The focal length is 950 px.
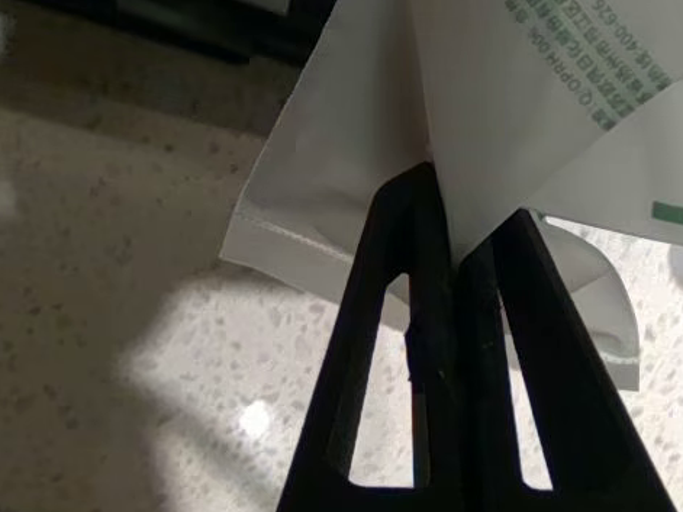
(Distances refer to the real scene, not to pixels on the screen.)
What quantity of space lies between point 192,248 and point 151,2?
0.086m

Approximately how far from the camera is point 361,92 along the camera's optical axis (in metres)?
0.133

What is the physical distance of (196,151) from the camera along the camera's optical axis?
0.872ft

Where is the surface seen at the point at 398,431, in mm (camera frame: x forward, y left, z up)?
(301, -19, -55)

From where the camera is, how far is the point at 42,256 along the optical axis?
0.275 m

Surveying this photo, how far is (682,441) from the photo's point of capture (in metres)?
0.311

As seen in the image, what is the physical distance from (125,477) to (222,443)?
0.111ft

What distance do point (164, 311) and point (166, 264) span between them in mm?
15

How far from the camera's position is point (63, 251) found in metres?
0.275

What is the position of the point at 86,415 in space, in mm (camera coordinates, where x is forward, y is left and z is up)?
(298, 79, -49)

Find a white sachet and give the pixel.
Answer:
(540,2)

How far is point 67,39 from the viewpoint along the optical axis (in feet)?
0.826

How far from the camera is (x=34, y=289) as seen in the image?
0.280m

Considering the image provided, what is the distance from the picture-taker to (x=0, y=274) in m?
0.277

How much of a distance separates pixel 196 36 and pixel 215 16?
0.041ft
